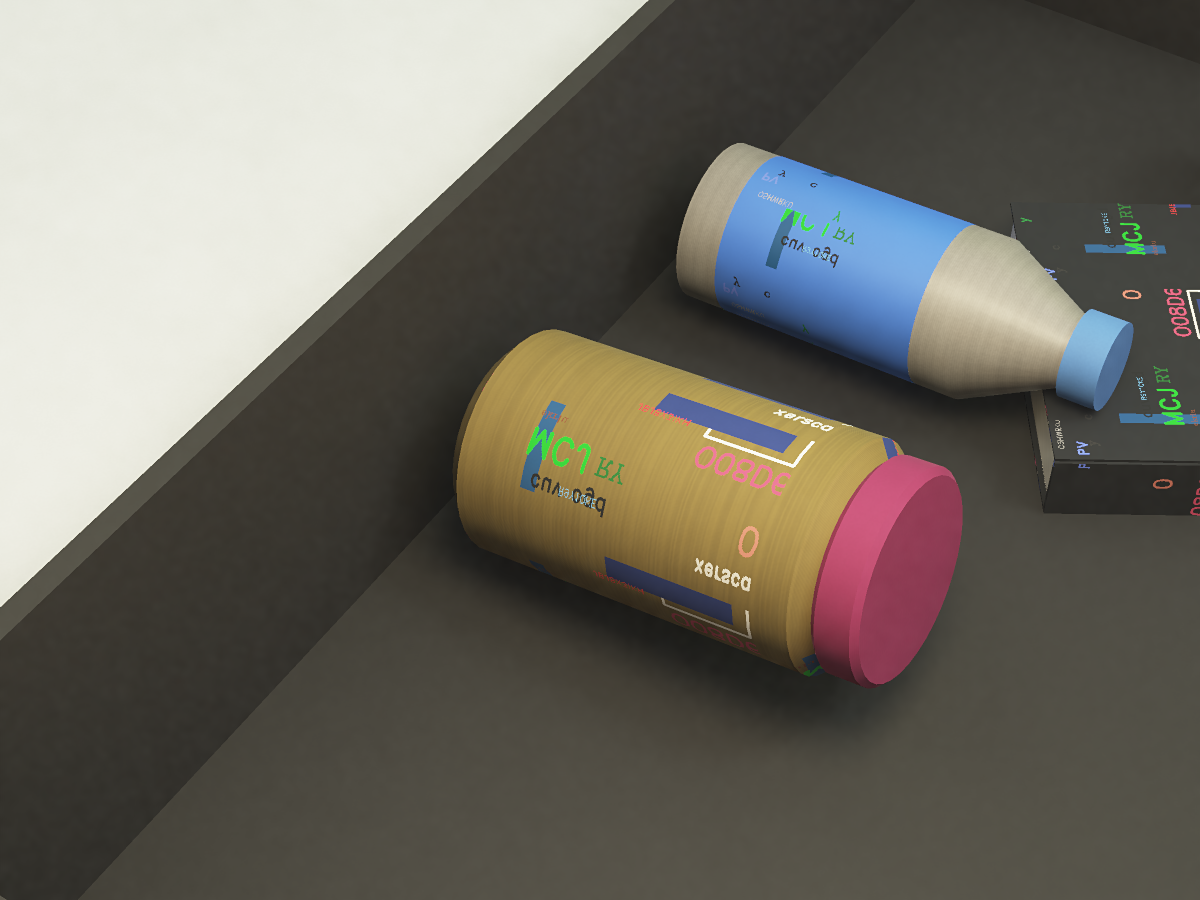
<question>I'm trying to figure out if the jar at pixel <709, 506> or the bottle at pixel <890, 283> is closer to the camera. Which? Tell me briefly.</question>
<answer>Should be the jar.</answer>
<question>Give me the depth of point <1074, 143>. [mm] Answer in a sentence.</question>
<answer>That's 875 mm.</answer>
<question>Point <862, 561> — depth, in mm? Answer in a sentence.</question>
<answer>I'd say 619 mm.</answer>
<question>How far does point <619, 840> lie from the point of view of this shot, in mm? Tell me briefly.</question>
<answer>658 mm, roughly.</answer>
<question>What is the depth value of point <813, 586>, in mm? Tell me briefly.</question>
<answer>Approximately 628 mm.</answer>
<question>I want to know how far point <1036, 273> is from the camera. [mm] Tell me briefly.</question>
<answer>Close to 737 mm.</answer>
